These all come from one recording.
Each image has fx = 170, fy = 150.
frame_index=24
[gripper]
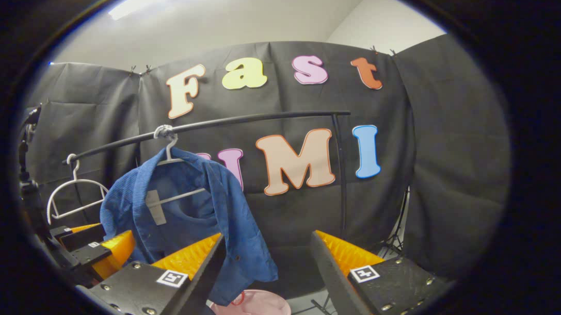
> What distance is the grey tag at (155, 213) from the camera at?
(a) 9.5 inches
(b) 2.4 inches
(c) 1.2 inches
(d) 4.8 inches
a
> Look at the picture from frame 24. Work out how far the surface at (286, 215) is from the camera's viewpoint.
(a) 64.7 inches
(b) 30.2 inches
b
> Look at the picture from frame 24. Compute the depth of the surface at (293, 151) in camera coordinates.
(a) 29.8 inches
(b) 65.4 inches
a
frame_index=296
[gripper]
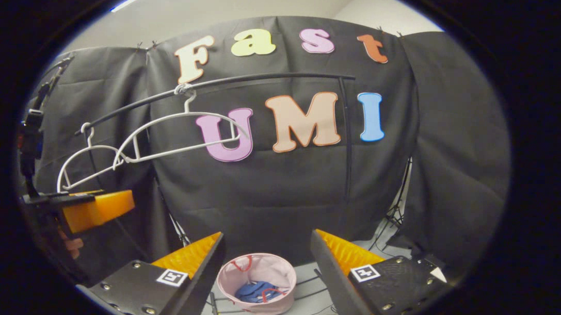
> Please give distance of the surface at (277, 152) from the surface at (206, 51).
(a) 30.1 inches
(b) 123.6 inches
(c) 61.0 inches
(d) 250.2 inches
a
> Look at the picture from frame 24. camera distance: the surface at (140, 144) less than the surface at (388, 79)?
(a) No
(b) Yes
b
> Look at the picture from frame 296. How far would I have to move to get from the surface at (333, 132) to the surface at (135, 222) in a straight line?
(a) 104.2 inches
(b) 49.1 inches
b
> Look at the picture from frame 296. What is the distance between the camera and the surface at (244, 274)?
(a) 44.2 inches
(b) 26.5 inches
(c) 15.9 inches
b
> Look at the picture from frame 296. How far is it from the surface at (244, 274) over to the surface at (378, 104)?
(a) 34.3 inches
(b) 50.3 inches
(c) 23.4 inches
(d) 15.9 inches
b
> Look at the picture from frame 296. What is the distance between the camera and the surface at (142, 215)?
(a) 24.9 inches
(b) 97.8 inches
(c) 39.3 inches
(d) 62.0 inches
a
